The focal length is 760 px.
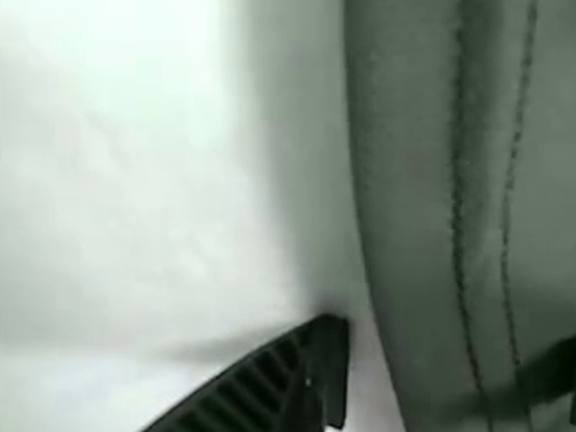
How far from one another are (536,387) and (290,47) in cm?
7.0

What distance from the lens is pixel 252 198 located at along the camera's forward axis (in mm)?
120

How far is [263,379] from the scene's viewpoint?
11.0 centimetres

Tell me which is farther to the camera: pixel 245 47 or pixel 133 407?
pixel 133 407

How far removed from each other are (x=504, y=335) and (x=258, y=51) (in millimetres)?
59

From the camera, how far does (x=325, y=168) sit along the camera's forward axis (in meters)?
0.117

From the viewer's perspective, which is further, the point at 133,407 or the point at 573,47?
the point at 133,407

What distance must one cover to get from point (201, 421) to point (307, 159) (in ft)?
0.135

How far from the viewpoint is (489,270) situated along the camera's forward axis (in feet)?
0.372

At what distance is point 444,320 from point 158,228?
0.155 ft

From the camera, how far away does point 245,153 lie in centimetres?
11.5

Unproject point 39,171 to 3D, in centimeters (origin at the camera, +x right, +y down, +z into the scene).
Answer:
(-3.6, -0.6, 11.5)

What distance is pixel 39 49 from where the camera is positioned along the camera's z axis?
105mm

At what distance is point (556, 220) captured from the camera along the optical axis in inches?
4.39

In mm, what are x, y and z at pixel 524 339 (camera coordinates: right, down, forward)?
(39, 20, 121)

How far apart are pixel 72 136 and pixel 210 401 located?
1.66 inches

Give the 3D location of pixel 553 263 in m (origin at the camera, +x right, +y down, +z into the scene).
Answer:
(0.041, 0.007, 0.115)

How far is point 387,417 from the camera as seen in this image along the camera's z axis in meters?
0.138

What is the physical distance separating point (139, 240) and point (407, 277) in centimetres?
4.3

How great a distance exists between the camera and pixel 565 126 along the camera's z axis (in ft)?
0.345
